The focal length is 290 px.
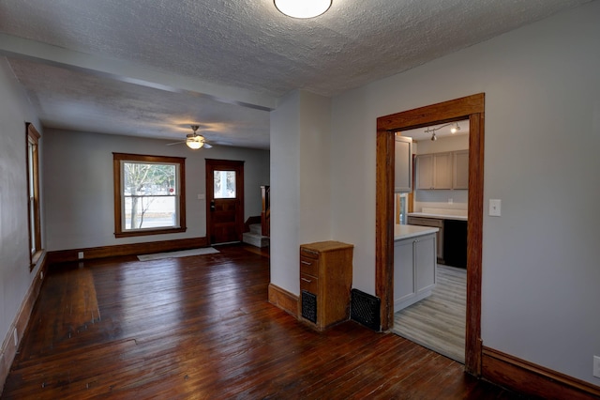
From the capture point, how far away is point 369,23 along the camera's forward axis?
191 cm

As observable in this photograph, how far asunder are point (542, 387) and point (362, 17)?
2.67 metres

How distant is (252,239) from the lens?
7531mm

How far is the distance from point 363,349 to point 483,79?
2410 mm

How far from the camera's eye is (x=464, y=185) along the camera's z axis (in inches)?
221

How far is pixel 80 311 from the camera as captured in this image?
3.43m

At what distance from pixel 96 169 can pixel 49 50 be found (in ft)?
14.5

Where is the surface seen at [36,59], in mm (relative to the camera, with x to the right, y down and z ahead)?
(-1980, -1051, 2191)

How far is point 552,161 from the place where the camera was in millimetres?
1884

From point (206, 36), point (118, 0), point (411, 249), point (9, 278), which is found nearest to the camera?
point (118, 0)

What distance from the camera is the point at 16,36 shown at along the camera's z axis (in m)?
2.06

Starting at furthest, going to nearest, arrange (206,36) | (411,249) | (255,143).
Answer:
1. (255,143)
2. (411,249)
3. (206,36)

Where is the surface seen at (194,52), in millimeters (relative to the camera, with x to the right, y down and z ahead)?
(-832, -1165, 2305)

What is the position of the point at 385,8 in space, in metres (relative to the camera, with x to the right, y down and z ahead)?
(0.51, -1.14, 1.75)

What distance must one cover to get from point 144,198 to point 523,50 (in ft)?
22.4

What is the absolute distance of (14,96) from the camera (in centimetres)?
288

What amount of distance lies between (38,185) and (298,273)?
4.48m

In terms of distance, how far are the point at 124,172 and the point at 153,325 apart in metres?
4.37

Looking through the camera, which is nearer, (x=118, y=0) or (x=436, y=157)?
(x=118, y=0)

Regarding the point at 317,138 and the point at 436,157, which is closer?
the point at 317,138

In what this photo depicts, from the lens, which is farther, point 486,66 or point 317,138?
point 317,138

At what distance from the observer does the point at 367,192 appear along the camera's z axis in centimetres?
304

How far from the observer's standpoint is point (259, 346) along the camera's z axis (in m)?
2.65
